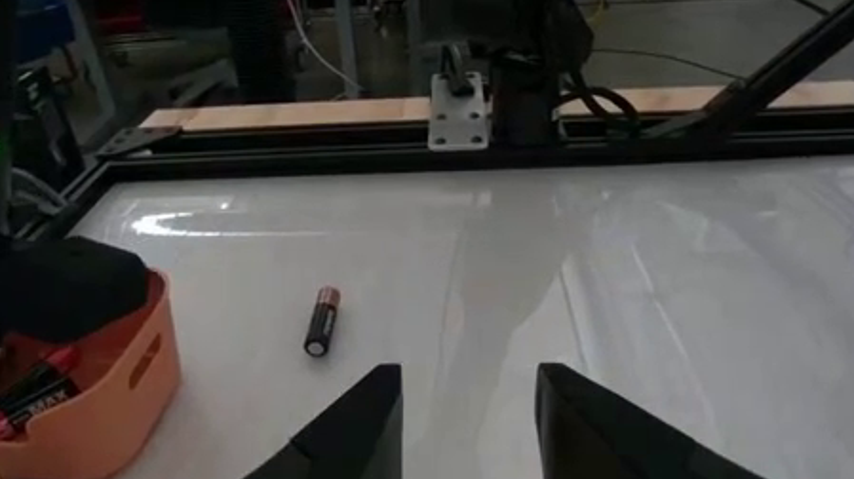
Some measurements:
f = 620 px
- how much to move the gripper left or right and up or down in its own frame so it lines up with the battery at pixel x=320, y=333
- 5.9 cm to the left; 8.5 cm down
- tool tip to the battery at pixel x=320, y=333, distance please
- 23.8 cm
